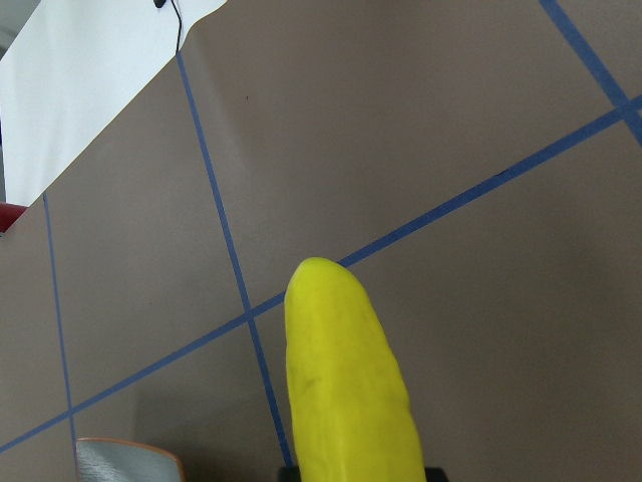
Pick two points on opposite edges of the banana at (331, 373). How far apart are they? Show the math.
Real size: about 4.0 cm
Edge pixels: (287, 379), (397, 366)
Size in pixels = sqrt((397 - 287)^2 + (379 - 366)^2) = 111 px
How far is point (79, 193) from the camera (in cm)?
78.1
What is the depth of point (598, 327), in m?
0.33
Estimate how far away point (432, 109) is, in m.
0.43
